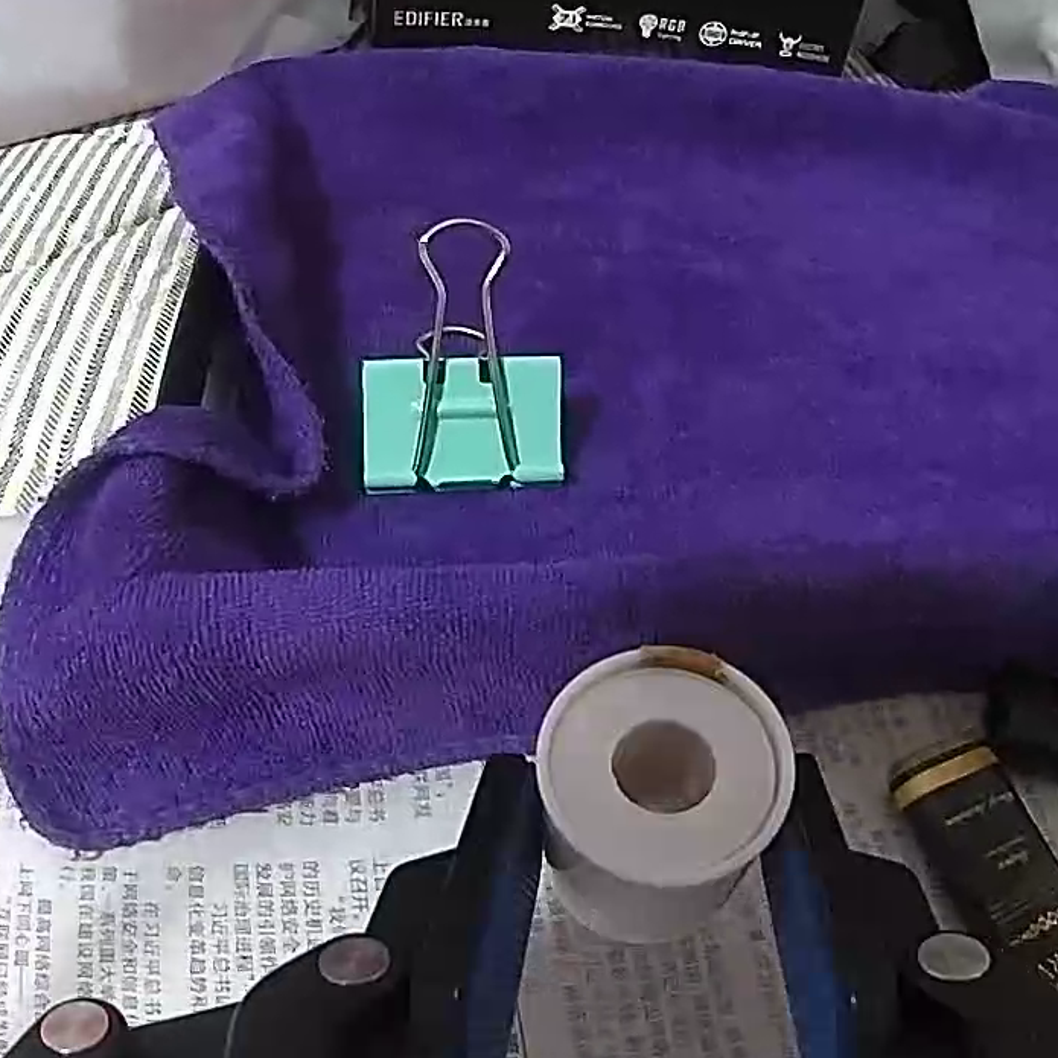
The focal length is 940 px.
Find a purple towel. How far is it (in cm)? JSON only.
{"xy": [877, 341], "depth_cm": 24.7}
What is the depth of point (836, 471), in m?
0.212
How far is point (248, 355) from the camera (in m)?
0.173
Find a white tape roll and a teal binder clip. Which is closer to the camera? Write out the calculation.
White tape roll: pixel (666, 768), depth ≈ 10.7 cm
Teal binder clip: pixel (480, 417), depth ≈ 18.6 cm
Compare the depths: 10.7 < 18.6
Closer: white tape roll
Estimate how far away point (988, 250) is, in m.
0.296
